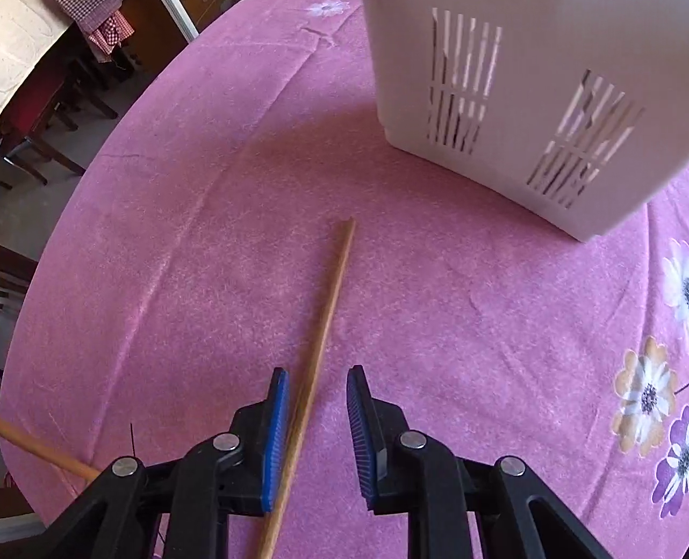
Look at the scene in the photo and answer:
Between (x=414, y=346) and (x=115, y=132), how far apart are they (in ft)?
0.981

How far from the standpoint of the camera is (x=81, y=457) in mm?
143

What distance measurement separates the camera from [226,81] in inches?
8.65

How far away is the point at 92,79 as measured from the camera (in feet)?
4.450

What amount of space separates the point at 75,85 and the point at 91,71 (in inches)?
19.04

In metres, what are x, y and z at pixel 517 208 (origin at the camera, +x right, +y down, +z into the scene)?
(0.093, -0.039, 0.158)

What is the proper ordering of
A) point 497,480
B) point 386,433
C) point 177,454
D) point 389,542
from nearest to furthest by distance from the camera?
1. point 497,480
2. point 386,433
3. point 389,542
4. point 177,454

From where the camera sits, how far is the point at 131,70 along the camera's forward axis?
1463 mm

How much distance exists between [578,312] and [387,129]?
13.8 centimetres

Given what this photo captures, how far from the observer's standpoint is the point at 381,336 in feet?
0.484

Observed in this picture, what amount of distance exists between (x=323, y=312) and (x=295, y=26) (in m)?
0.263

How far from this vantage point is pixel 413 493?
6.5 centimetres

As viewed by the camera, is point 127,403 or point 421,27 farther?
point 127,403

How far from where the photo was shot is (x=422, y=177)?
0.556 ft

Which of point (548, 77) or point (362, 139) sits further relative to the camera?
point (362, 139)

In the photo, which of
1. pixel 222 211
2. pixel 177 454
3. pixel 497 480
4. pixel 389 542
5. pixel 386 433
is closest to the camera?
pixel 497 480

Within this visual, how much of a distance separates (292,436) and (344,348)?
0.156ft

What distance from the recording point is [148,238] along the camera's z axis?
181 mm

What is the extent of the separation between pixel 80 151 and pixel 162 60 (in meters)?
0.880

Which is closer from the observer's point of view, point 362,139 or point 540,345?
point 540,345

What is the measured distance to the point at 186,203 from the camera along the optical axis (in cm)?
18.5

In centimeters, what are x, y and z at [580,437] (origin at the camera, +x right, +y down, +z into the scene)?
(12.0, 7.4, 11.9)

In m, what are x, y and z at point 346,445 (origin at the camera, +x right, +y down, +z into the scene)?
(0.002, 0.074, 0.135)
